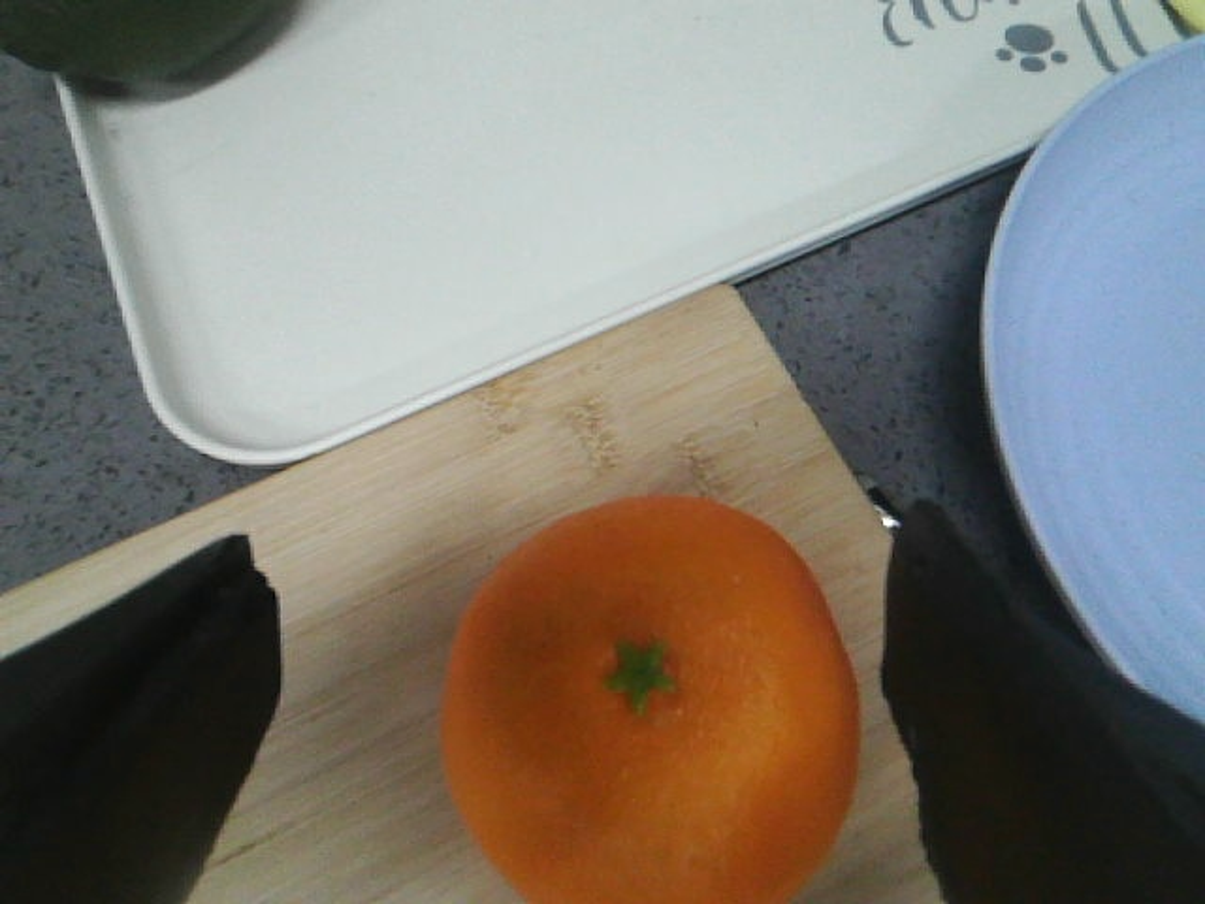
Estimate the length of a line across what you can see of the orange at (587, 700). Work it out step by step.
True size ≈ 6.8 cm
Edge pixels: (443, 700), (855, 700)
Size in pixels = 855 − 443 = 412 px
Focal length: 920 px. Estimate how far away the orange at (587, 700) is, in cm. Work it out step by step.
Distance from the camera = focal length × true size / size in pixels = 920 × 6.8 / 412 = 15.2 cm
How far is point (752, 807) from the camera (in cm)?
13.7
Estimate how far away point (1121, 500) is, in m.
0.220
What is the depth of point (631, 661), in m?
0.144
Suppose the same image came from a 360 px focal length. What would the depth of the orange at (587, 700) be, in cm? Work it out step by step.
Distance from the camera = focal length × true size / size in pixels = 360 × 6.8 / 412 = 5.9 cm
